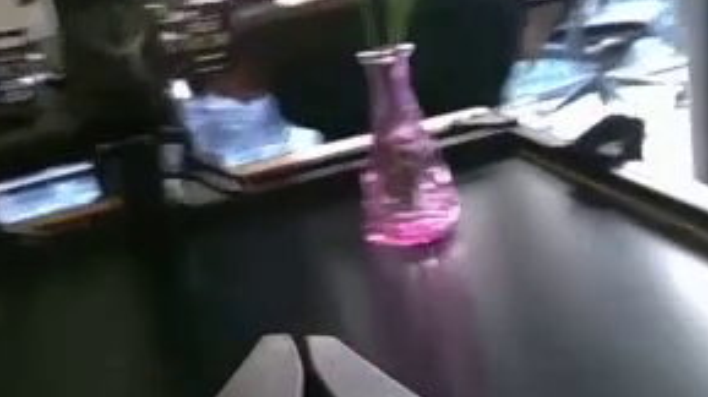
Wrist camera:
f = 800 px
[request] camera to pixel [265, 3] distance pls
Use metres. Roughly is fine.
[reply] 1.19 metres
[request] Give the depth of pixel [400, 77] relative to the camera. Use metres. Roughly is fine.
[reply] 0.61 metres
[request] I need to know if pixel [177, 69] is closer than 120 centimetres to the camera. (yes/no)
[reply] yes
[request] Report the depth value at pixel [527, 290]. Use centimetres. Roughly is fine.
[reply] 53 centimetres
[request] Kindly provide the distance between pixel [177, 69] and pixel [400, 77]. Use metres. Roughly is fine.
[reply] 0.17 metres
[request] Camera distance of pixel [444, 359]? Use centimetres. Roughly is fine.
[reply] 46 centimetres
